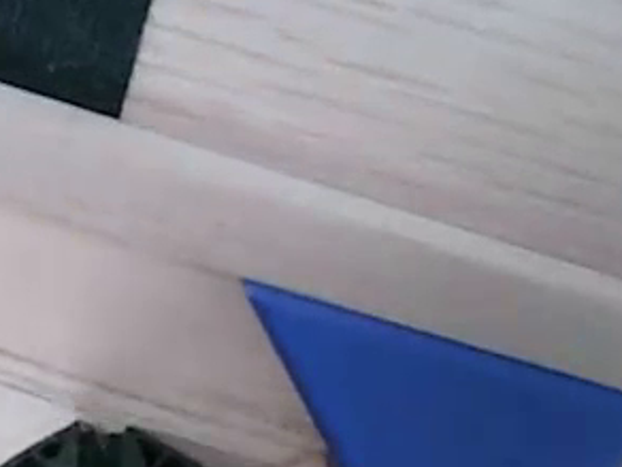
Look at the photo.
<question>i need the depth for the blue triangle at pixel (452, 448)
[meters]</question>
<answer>The blue triangle at pixel (452, 448) lies at roughly 0.115 meters from the camera.</answer>
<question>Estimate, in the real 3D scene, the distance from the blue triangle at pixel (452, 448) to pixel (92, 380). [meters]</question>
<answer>Measured point to point, the blue triangle at pixel (452, 448) and pixel (92, 380) are 0.043 meters apart.</answer>
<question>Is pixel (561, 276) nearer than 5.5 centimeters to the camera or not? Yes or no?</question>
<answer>No.</answer>
